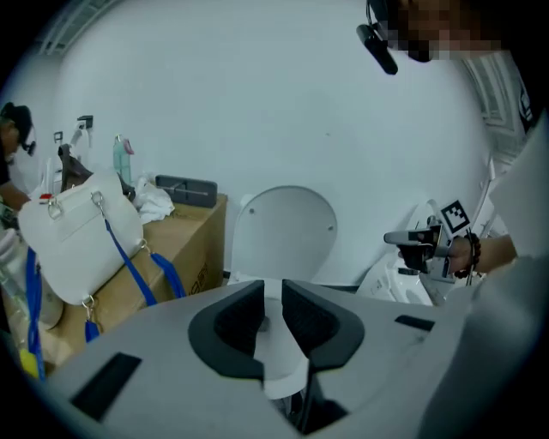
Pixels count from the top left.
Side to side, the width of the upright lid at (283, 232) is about 37.2 centimeters.
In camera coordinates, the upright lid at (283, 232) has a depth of 44.5 centimeters.
